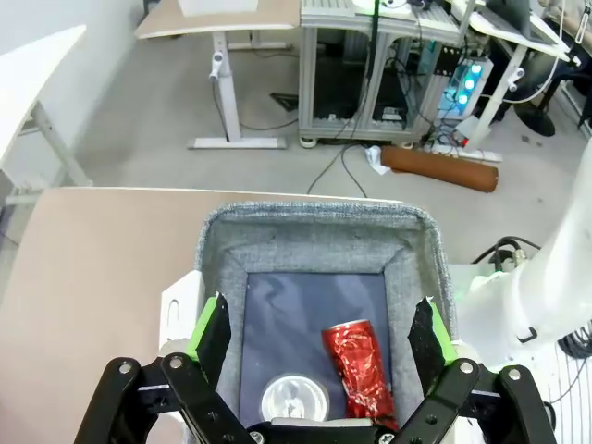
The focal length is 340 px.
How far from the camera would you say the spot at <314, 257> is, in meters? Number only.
0.377
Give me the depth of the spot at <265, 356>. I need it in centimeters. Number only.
33.8
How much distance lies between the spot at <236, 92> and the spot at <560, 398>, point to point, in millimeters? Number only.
1963
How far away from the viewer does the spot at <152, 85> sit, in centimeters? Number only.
188.6
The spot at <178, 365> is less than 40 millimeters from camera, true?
No.
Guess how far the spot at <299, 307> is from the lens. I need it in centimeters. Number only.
36.5
